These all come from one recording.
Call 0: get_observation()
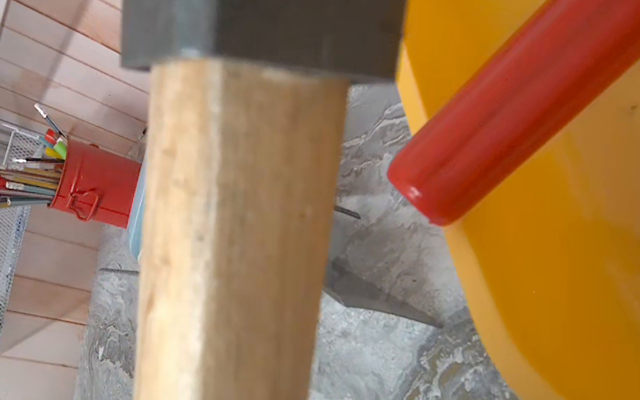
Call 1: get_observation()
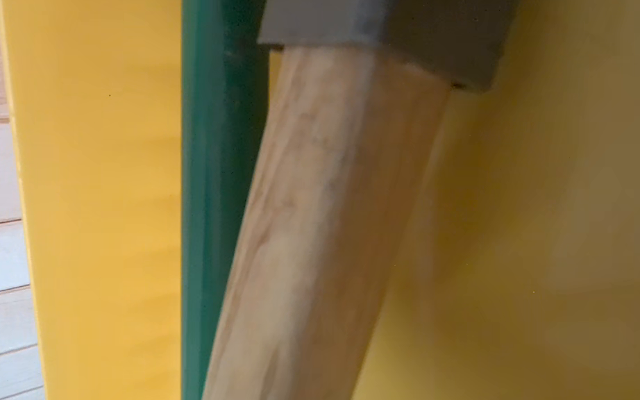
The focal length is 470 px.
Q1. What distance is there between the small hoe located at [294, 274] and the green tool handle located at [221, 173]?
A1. 4.2 cm

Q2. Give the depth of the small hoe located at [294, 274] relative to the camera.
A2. 7.5 cm

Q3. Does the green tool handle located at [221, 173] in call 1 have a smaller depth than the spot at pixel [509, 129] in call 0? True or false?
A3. True

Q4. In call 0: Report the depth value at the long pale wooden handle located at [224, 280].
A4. 5.8 cm

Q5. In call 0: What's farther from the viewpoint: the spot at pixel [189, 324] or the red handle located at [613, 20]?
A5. The red handle located at [613, 20]

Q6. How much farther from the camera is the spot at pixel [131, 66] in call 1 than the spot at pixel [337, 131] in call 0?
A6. 6.7 cm

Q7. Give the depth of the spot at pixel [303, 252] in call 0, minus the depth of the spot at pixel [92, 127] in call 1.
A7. -7.0 cm

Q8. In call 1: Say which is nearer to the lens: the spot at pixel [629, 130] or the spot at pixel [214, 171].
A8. The spot at pixel [629, 130]

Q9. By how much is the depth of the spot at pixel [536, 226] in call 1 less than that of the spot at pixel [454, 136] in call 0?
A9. 5.3 cm

